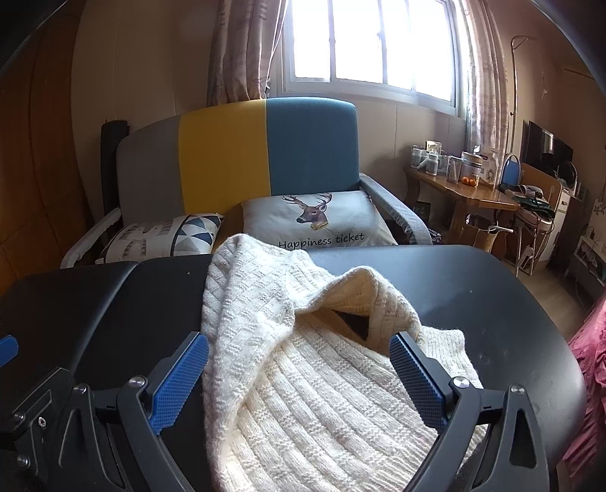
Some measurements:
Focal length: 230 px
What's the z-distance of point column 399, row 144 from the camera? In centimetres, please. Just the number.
109.0
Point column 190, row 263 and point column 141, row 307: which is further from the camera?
point column 190, row 263
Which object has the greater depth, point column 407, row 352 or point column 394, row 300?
point column 394, row 300
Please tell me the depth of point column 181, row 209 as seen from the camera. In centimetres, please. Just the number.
90.0
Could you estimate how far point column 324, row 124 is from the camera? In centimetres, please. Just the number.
82.7
